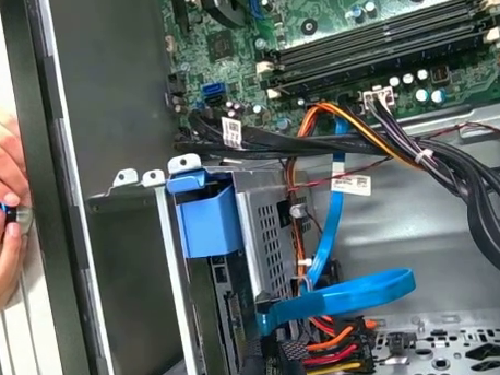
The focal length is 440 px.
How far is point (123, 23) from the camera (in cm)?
30.0
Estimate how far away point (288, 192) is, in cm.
27.0
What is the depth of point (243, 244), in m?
0.21
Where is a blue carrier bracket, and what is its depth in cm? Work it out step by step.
Location: (372, 291)
Opposite edges: (332, 286), (340, 314)
Span in pixels = √((340 − 332)² + (314 − 286)²) = 29 px
Actual span ≈ 1.1 cm
Distance = focal length × actual span / span in pixels = 440 × 1.1 / 29 = 16.7 cm
